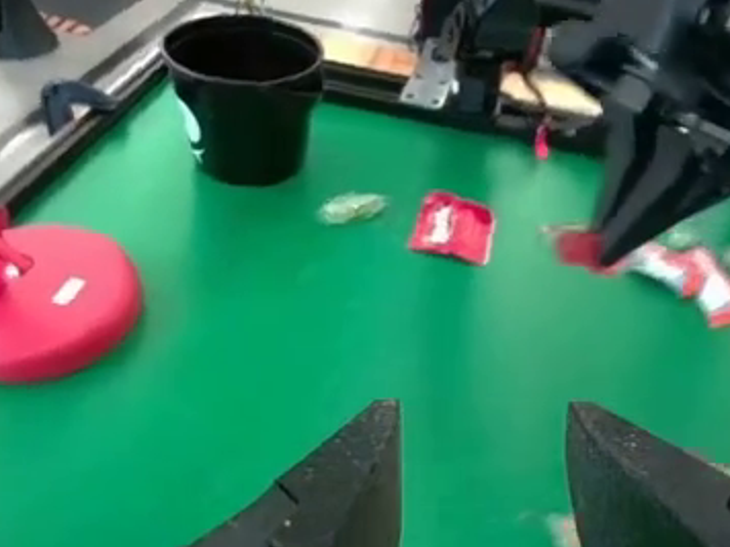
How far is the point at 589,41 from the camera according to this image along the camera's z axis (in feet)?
1.115

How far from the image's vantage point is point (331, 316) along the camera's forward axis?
54.0 cm

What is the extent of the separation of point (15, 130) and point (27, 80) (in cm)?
32.5

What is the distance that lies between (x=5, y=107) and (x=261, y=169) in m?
2.036

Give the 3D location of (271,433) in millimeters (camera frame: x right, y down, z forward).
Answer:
(-62, 109, 455)

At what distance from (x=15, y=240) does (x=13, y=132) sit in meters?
1.916

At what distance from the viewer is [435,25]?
742 mm

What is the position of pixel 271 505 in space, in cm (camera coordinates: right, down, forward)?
(-1.0, 2.4, 6.9)

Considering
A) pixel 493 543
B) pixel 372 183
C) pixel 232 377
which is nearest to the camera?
pixel 493 543

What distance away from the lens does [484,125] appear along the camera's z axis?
0.769 meters

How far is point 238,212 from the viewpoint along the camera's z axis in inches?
24.96

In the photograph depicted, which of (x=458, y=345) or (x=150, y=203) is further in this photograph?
(x=150, y=203)

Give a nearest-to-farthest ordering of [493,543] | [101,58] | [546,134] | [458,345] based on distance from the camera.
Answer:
[493,543] < [458,345] < [546,134] < [101,58]

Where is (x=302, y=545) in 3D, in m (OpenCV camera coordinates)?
(-0.006, 0.025, 0.061)

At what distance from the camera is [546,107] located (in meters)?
0.784

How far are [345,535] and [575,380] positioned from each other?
47.5 cm

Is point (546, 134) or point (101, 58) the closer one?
point (546, 134)

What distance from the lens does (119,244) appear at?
0.547m

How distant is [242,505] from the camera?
0.415 metres

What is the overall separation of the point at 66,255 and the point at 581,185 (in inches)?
19.67

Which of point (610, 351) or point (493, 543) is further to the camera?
point (610, 351)

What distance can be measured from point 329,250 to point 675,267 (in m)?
0.316

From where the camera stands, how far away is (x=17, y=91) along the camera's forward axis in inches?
94.76
